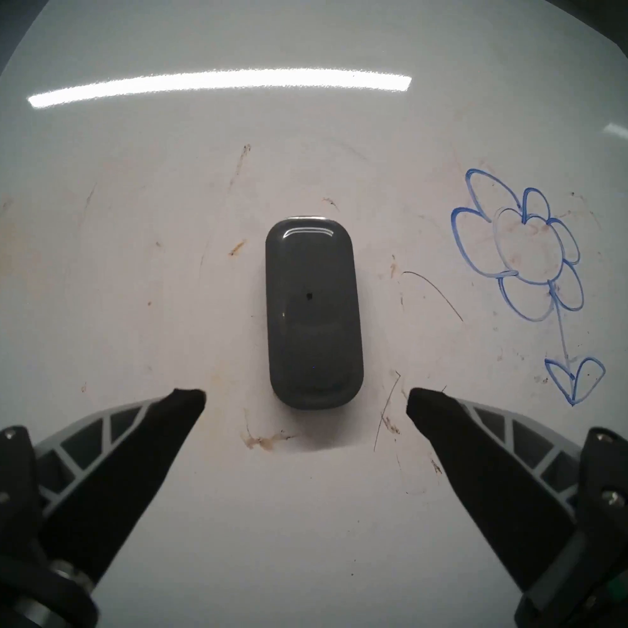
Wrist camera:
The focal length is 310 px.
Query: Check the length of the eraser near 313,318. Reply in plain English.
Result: around 5.0 inches
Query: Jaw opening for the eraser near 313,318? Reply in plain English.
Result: It measures about 2.4 inches.
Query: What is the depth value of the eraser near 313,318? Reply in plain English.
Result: Maybe 7.7 inches.
